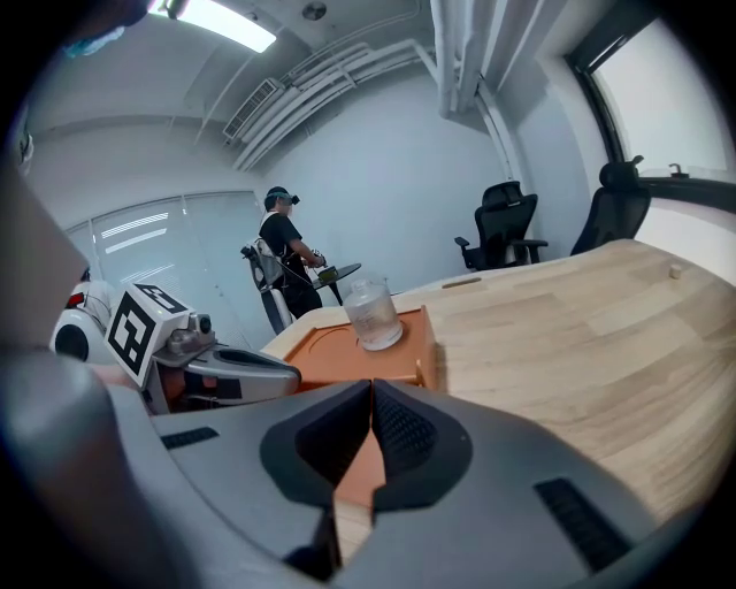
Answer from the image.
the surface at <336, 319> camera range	2ft.
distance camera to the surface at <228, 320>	5ft.
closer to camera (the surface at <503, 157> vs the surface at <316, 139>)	The surface at <503, 157>.
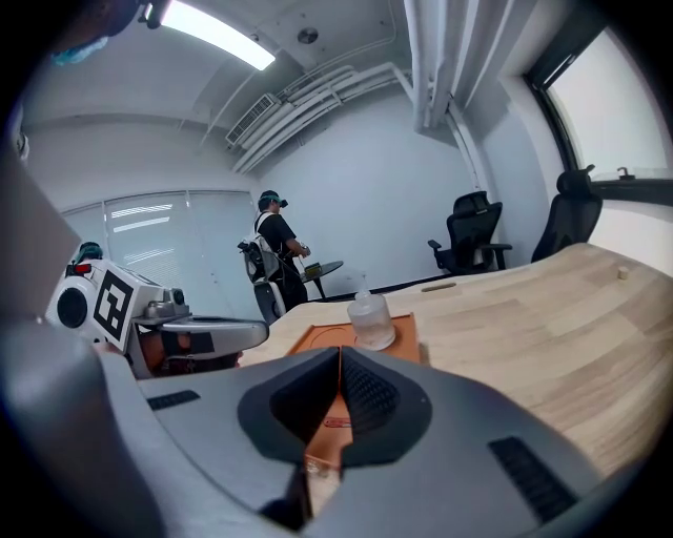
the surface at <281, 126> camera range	5ft.
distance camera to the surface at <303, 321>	2ft.
